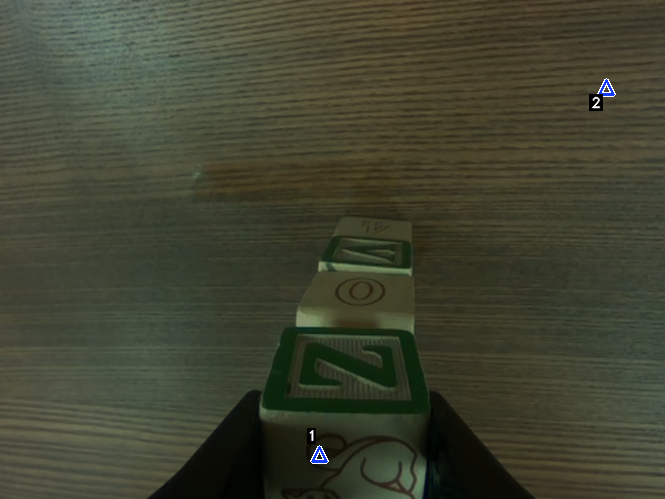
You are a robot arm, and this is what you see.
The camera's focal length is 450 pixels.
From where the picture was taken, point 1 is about 3 in away.
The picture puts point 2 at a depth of 7 in.
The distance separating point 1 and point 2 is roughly 7 in.
